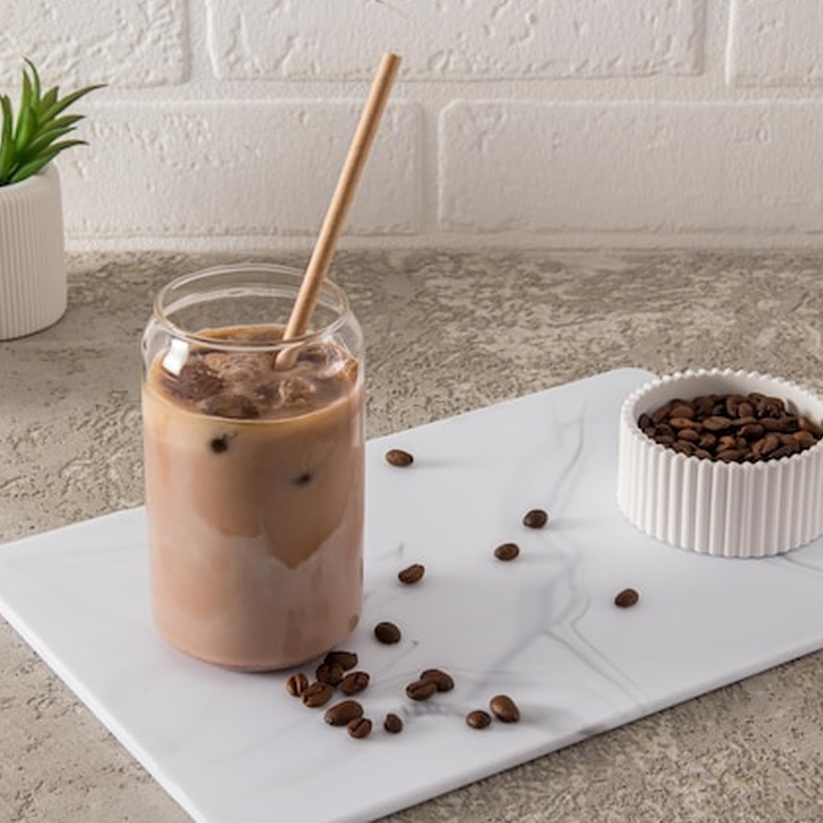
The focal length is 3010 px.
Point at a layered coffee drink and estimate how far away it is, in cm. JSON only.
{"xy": [256, 493], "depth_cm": 101.0}
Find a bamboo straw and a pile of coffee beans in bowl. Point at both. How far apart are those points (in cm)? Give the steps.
Bamboo straw: pixel (342, 197), depth ≈ 99.4 cm
Pile of coffee beans in bowl: pixel (731, 427), depth ≈ 113.9 cm
Difference in the image plane ≈ 16.4 cm
Depth difference = 113.9 - 99.4 = 14.5 cm
Distance = sqrt(difference in the image plane^2 + depth difference^2) = sqrt(16.4^2 + 14.5^2) = 21.9 cm
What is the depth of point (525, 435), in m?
1.209
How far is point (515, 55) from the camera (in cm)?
137.0
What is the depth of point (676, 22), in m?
1.362
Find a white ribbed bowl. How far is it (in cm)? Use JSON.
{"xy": [723, 486], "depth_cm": 111.0}
